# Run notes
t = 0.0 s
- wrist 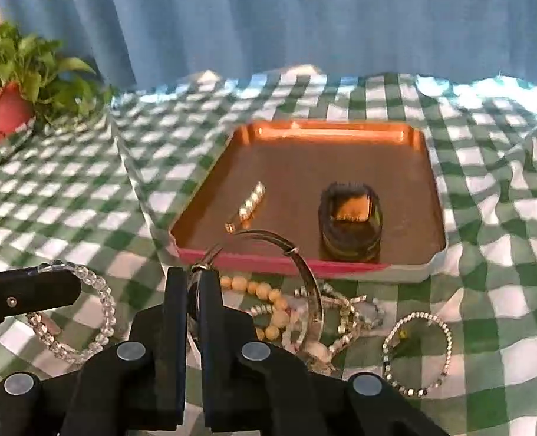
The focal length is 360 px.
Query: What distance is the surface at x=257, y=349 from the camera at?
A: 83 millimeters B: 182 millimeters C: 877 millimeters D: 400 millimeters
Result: A: 83 millimeters
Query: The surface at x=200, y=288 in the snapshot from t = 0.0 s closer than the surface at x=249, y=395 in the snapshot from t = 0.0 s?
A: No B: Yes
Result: A: No
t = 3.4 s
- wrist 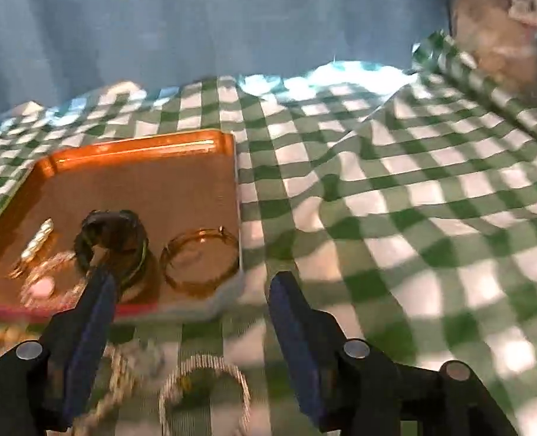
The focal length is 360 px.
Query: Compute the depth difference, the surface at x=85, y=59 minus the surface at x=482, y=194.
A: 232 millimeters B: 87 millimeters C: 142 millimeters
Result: A: 232 millimeters
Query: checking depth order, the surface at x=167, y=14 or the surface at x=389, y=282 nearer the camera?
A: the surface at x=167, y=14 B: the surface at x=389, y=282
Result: B: the surface at x=389, y=282
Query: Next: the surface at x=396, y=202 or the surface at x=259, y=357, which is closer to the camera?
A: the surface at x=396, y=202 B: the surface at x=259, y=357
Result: B: the surface at x=259, y=357
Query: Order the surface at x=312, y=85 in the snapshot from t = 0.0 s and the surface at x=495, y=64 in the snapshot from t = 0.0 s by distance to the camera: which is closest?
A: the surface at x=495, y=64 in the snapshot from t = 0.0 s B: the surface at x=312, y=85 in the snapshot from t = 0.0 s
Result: A: the surface at x=495, y=64 in the snapshot from t = 0.0 s
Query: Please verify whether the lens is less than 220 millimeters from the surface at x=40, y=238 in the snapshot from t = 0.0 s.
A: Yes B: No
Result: B: No
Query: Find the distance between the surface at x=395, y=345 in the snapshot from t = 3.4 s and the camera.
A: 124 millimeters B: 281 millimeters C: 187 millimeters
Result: C: 187 millimeters
